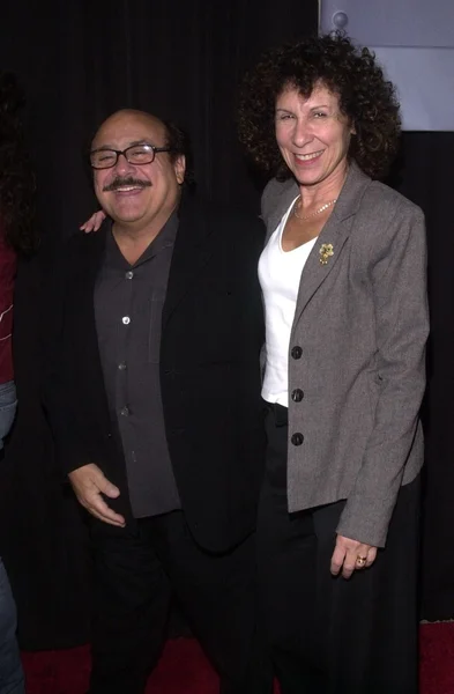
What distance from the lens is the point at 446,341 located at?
8.54 ft

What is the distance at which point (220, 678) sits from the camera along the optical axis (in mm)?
2297

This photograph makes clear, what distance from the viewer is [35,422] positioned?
246 centimetres

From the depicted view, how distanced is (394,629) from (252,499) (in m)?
0.48

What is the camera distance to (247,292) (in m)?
1.97

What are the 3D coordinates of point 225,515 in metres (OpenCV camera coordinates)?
(0.00, 0.43, 2.01)

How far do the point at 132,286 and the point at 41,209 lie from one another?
56cm

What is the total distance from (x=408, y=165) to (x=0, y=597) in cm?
173

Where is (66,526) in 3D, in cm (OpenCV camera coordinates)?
(-52, 58, 256)

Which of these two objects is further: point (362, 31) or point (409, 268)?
point (362, 31)

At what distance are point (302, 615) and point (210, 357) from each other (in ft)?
2.33

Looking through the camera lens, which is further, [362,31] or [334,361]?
[362,31]

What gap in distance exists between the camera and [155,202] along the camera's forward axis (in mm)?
1959

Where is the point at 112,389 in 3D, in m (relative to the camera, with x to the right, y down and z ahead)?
(-0.29, 0.11, 1.98)

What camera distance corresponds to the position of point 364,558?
1.71 m

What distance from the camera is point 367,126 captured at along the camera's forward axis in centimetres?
178

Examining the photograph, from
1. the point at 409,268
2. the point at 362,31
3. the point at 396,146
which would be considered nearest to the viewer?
the point at 409,268

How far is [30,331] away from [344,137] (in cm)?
115

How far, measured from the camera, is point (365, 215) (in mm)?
1639

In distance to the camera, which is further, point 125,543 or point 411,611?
point 125,543

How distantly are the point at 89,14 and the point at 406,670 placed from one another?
1.92 m

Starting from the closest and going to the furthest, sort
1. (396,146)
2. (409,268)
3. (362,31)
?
(409,268) < (396,146) < (362,31)

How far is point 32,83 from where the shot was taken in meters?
2.23
